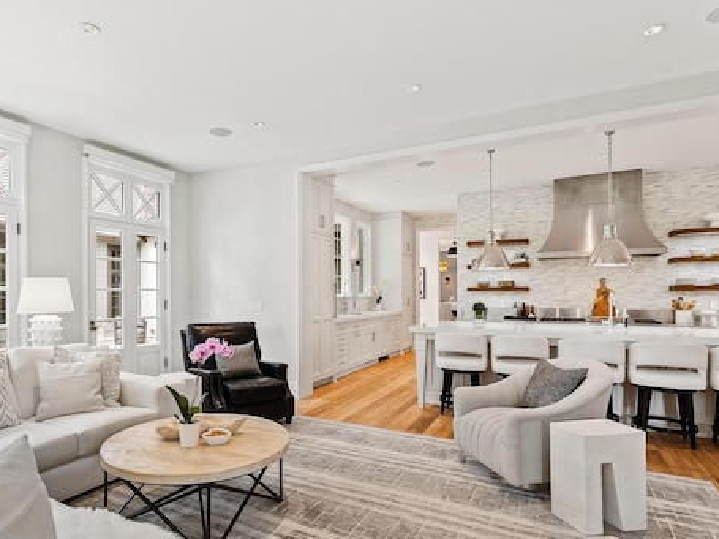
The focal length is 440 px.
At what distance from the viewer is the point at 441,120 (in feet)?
14.4

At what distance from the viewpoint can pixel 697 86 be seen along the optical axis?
144 inches

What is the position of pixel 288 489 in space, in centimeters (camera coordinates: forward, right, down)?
(270, -46, 141)

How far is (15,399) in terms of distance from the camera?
8.38ft

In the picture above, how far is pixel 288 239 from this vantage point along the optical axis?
17.1ft

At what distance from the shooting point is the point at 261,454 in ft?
6.77

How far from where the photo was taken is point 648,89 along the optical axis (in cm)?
378

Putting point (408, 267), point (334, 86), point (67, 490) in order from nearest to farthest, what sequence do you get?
point (67, 490)
point (334, 86)
point (408, 267)

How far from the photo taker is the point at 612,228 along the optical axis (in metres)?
4.68

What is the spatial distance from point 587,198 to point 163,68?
5.70 m

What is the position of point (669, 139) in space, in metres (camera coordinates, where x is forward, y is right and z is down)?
(5.13, 3.22, -1.35)

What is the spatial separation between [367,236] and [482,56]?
5.72 metres

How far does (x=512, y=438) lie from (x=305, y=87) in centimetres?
293

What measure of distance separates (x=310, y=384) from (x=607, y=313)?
12.8ft

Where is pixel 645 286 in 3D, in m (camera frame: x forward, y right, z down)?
(6.52, 3.88, 0.27)

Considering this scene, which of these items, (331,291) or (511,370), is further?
(331,291)

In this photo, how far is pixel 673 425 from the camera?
13.8 ft

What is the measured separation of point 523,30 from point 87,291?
448 centimetres

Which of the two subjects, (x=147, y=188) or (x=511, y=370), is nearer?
(x=511, y=370)

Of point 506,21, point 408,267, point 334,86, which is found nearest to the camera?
point 506,21

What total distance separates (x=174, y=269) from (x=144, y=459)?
3.96 meters

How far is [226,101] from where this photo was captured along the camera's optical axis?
12.3ft
